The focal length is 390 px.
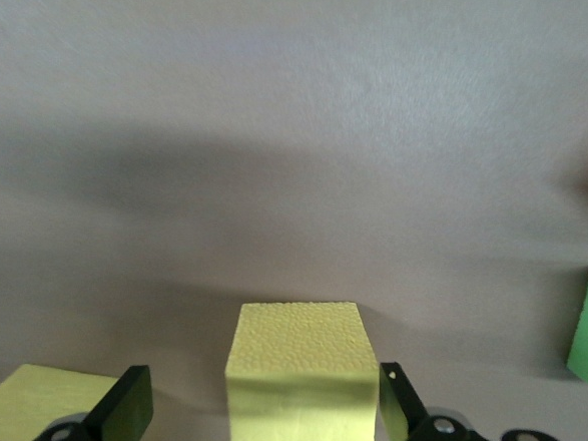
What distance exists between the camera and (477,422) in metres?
0.21

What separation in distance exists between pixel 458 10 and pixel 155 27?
13.0 centimetres

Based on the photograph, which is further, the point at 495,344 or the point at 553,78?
the point at 495,344

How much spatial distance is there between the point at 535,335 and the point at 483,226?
0.07 metres

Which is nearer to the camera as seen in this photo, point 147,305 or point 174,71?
point 174,71

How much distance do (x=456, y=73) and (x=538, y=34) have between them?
0.04m

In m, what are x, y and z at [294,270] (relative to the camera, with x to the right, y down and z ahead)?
(0.000, 0.025, 0.194)

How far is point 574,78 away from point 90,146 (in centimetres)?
22.1

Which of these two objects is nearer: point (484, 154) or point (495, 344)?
point (484, 154)

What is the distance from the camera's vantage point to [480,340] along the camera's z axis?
201mm

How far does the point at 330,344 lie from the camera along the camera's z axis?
16.4 centimetres

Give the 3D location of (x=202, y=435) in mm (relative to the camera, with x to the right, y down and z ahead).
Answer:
(-52, 122, 216)

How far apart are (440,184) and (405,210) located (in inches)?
0.79

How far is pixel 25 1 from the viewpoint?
0.546ft

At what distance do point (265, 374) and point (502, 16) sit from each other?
0.18 metres

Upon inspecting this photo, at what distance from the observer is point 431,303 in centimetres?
19.7

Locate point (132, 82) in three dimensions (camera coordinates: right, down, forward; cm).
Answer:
(-7.2, -6.2, 17.4)

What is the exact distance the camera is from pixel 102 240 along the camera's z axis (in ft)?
0.62

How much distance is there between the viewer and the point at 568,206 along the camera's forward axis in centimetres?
18.4

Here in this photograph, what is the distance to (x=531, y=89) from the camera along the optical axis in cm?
17.3

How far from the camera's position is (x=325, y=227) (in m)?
0.19
